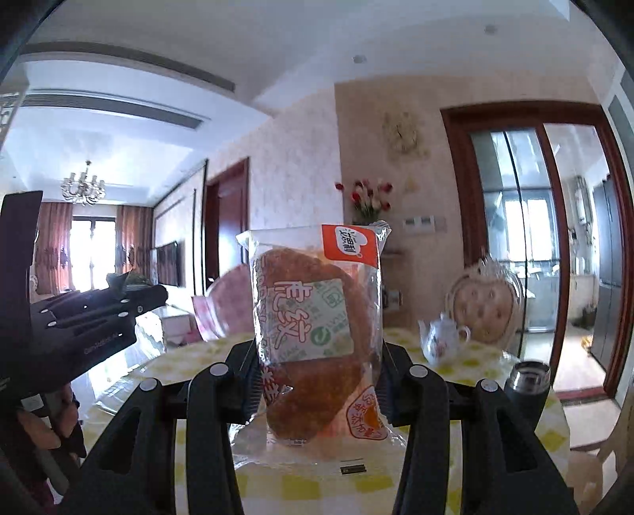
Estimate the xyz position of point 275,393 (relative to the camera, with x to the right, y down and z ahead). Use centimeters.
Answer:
(-1.7, 5.1, 8.6)

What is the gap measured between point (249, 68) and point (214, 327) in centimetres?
194.4

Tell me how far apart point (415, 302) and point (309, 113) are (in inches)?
65.81

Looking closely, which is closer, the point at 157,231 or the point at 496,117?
the point at 496,117

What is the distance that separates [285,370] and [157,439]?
0.180ft

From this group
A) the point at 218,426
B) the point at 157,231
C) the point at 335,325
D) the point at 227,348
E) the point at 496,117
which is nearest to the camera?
the point at 218,426

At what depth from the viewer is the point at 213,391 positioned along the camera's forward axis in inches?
2.63

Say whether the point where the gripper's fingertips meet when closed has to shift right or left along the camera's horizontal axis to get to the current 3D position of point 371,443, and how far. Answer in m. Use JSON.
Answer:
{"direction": "right", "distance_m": 0.022}

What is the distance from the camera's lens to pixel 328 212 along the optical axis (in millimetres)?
1614

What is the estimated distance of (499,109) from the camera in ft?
3.782

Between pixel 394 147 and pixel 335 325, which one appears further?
pixel 394 147

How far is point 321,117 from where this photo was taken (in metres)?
1.646

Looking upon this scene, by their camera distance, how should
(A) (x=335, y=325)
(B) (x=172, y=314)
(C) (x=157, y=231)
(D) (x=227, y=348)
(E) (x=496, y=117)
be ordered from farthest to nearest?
(C) (x=157, y=231), (B) (x=172, y=314), (E) (x=496, y=117), (D) (x=227, y=348), (A) (x=335, y=325)

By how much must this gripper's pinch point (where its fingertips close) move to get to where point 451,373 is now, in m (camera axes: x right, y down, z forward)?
(0.389, 0.287, 0.461)

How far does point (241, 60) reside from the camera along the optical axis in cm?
131.2

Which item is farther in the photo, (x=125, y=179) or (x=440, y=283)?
(x=125, y=179)

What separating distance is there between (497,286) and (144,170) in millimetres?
4645

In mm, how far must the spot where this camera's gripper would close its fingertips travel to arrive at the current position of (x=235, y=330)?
1413

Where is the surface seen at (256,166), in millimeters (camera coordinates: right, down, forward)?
(-572, -905, 2108)

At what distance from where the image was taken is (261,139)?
82.16 inches

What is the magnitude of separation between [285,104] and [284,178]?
0.738 meters

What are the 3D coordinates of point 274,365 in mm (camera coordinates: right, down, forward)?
(-17, 39, 88)

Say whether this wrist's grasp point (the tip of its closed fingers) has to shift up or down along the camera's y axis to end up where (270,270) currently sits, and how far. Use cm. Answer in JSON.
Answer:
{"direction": "up", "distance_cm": 3.4}

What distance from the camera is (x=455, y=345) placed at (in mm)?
645

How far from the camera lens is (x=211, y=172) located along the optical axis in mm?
2712

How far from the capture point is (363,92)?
5.422ft

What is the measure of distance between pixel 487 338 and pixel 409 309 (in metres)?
0.604
